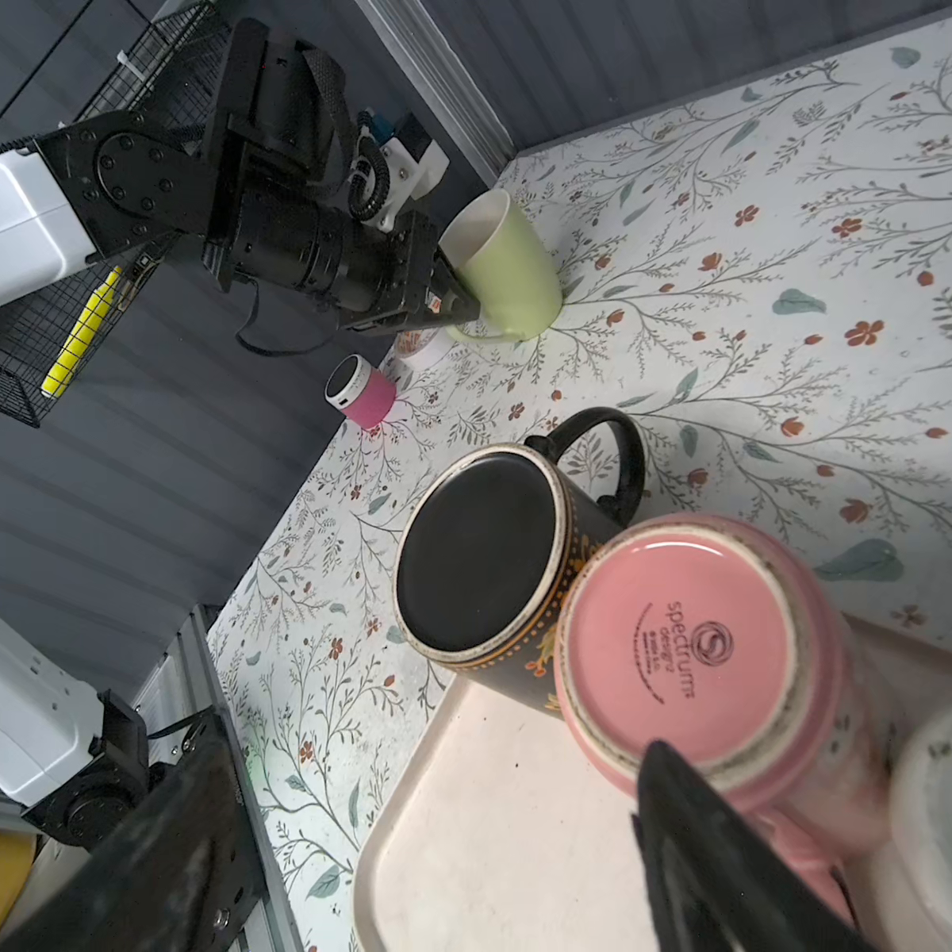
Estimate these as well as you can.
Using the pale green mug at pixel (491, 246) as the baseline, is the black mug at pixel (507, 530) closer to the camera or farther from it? closer
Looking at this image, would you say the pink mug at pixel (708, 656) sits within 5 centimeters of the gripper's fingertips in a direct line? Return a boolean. False
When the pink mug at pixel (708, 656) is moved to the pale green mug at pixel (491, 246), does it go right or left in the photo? left
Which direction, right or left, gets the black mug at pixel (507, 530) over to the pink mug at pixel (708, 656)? right
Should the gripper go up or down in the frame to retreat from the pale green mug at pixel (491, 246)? down
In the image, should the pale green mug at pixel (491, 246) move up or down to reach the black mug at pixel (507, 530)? down
